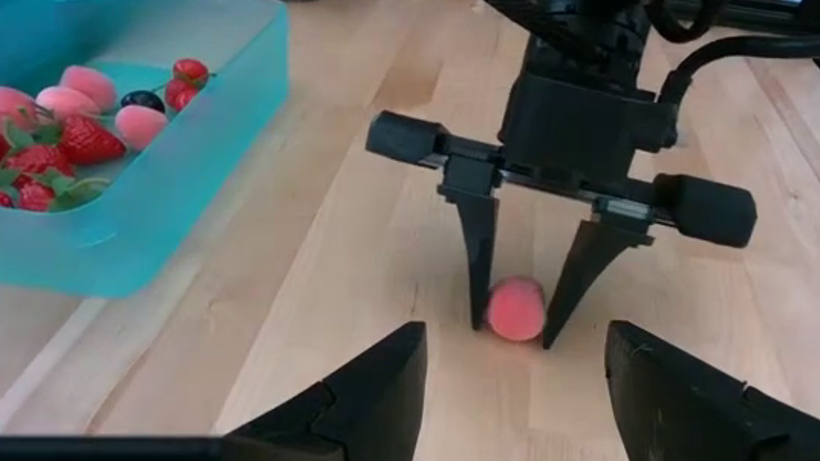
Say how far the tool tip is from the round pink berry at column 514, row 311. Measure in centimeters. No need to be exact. Close to 15 centimeters.
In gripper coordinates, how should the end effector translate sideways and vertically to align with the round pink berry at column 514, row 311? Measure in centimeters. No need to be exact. Move the gripper 1 centimeter to the right and 6 centimeters down.
